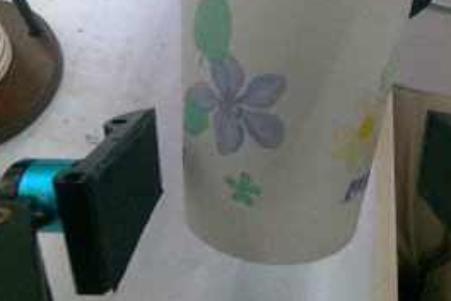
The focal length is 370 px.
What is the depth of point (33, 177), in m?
0.078
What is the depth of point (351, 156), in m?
0.094
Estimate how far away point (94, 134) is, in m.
0.212
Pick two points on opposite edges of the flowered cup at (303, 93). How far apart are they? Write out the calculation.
Actual size: about 5.2 cm
Opposite edges: (183, 93), (388, 93)
Size in the image = 388 - 183 = 205 px
